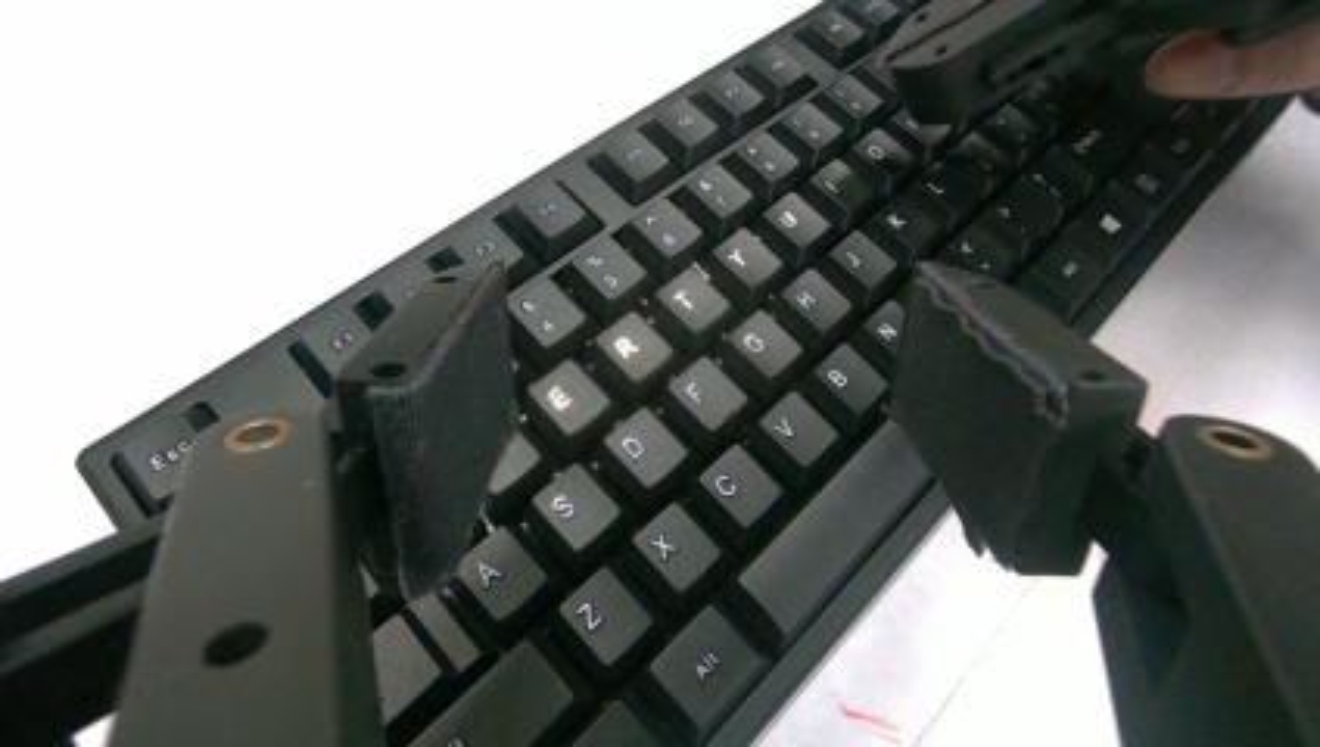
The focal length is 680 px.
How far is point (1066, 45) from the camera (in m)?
0.155
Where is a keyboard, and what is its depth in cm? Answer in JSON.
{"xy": [717, 505], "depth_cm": 13.9}
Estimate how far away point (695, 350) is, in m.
0.155
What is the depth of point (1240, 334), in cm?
20.1
